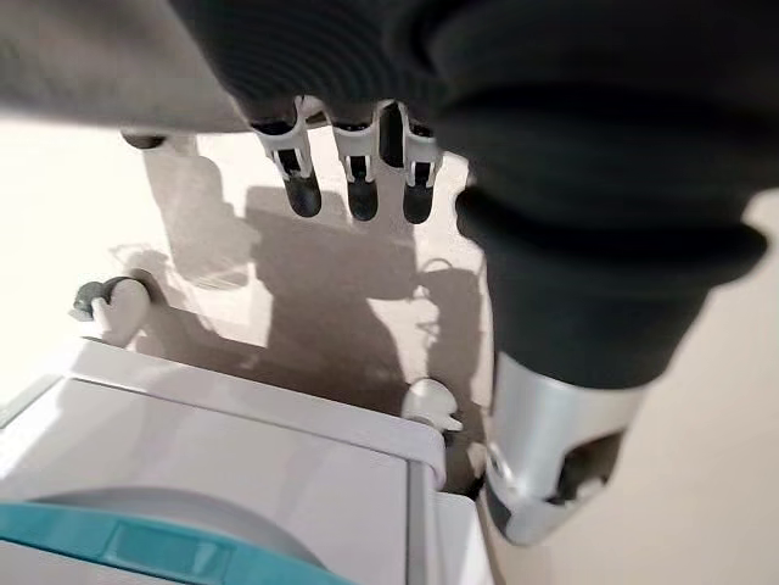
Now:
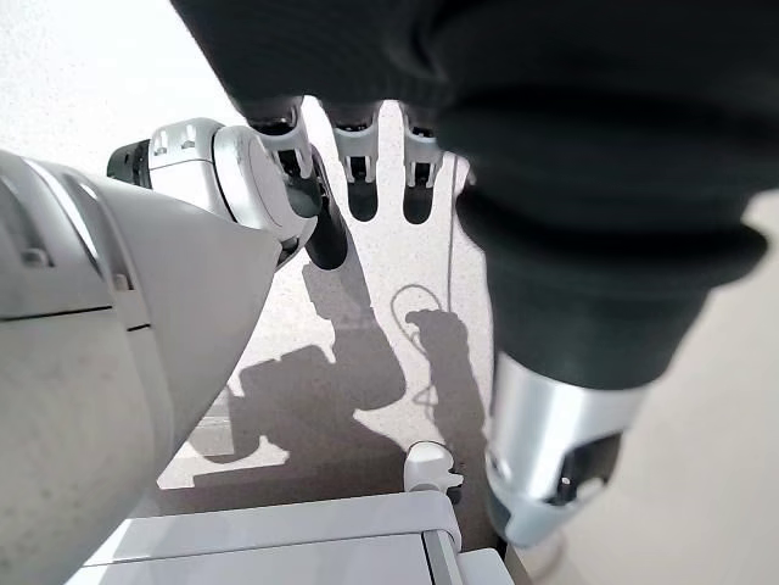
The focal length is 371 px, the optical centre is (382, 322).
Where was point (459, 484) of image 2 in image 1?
[456, 430]
